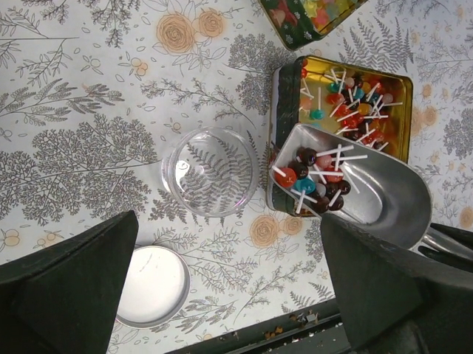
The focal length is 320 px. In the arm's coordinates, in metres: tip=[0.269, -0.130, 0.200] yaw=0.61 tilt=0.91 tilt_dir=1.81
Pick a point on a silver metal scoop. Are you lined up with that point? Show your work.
Silver metal scoop: pixel (389, 209)
Where the gripper would land, going straight down: (149, 191)
Error right in the picture ~ 0.184 m
Error up in the picture ~ -0.014 m
Picture right, in the arm's axes = (cos(yaw), sin(yaw)) = (cos(0.61), sin(0.61)) = (0.820, 0.573)
Picture up, in the arm's axes = (-sin(yaw), cos(yaw)) = (-0.573, 0.820)
Move = error right * picture right + error up * picture up = 0.184 * (0.820, 0.573) + (-0.014) * (-0.573, 0.820) = (0.159, 0.094) m
Goal = tip + move = (0.269, -0.130) + (0.159, 0.094) = (0.428, -0.036) m
Distance to move = sqrt(0.159**2 + 0.094**2) = 0.185 m
Lined up (within 0.02 m)? 0.185 >= 0.02, so no
